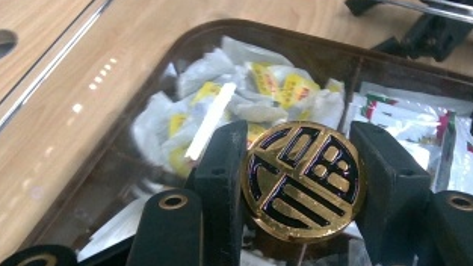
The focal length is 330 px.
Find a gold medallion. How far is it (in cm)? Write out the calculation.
Pixel: (313, 192)
Edge pixels: (245, 198), (361, 165)
Span in the image = sqrt((361 - 245)^2 + (198 - 165)^2) = 121 px
Physical span ≈ 3.4 cm
Depth = focal length * physical span / span in the image = 330 * 3.4 / 121 = 9.3 cm
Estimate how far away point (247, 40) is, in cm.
24.9
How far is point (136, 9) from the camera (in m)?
0.35
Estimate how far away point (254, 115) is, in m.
0.21
